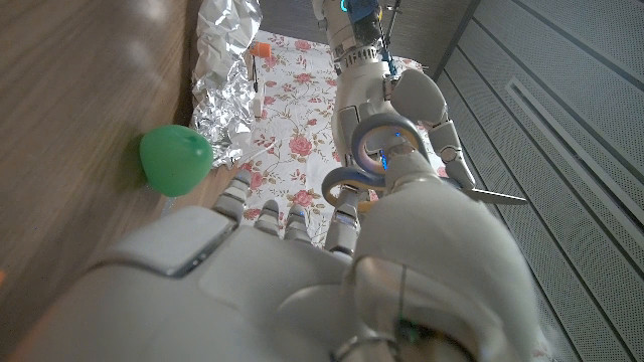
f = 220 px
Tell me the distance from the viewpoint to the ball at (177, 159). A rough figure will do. The depth is 23 centimeters.
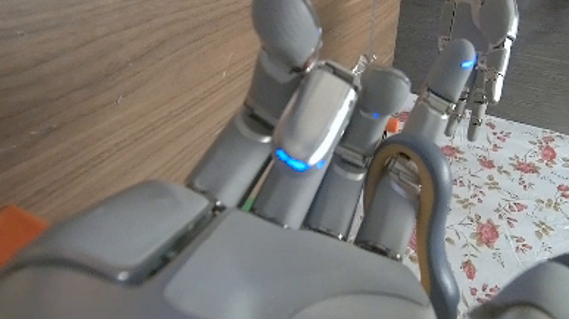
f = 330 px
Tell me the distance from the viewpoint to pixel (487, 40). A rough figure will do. The depth is 35 centimeters.
